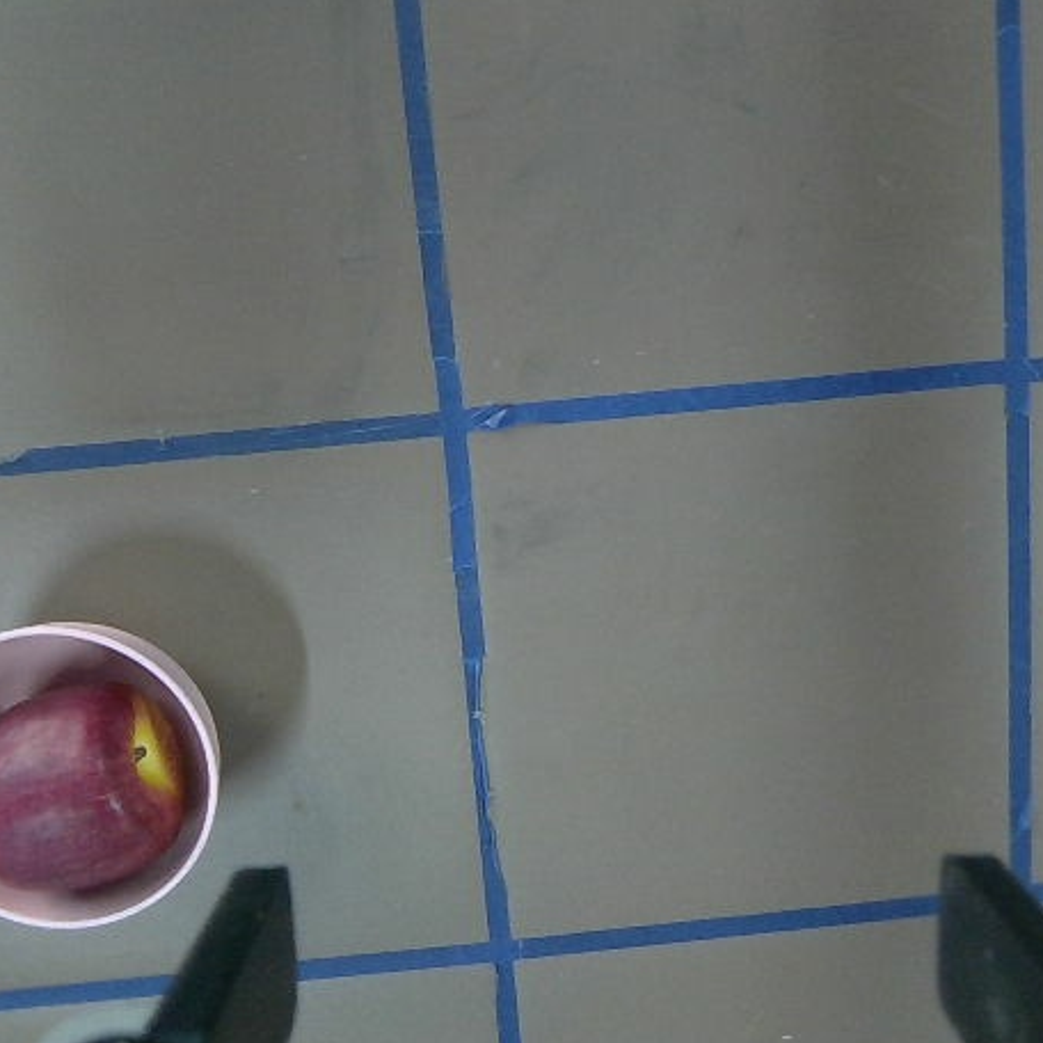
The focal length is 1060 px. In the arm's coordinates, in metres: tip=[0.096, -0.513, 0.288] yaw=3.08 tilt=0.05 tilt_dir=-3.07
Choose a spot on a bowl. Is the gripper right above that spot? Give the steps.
Bowl: at (10, 666)
Going straight down, the gripper lands at: (533, 577)
Offset right in the picture ≈ -0.211 m
Offset up in the picture ≈ -0.027 m
Picture right, in the arm's axes = (cos(yaw), sin(yaw)) = (cos(3.08), sin(3.08)) = (-0.998, 0.062)
Picture up, in the arm's axes = (-sin(yaw), cos(yaw)) = (-0.062, -0.998)
Move = offset right × picture right + offset up × picture up = -0.211 × (-0.998, 0.062) + (-0.027) × (-0.062, -0.998) = (0.212, 0.014) m
Target = tip + move = (0.096, -0.513) + (0.212, 0.014) = (0.308, -0.499) m
Distance to move = √(0.212² + 0.014²) = 0.212 m
Lined up (within 0.02 m)? 0.212 ≥ 0.02, so no
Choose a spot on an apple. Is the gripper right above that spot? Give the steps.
Apple: at (72, 787)
Going straight down, the gripper lands at: (533, 577)
Offset right in the picture ≈ -0.171 m
Offset up in the picture ≈ -0.062 m
Picture right, in the arm's axes = (cos(yaw), sin(yaw)) = (cos(3.08), sin(3.08)) = (-0.998, 0.062)
Picture up, in the arm's axes = (-sin(yaw), cos(yaw)) = (-0.062, -0.998)
Move = offset right × picture right + offset up × picture up = -0.171 × (-0.998, 0.062) + (-0.062) × (-0.062, -0.998) = (0.175, 0.051) m
Target = tip + move = (0.096, -0.513) + (0.175, 0.051) = (0.271, -0.462) m
Distance to move = √(0.175² + 0.051²) = 0.182 m
Lined up (within 0.02 m)? 0.182 ≥ 0.02, so no
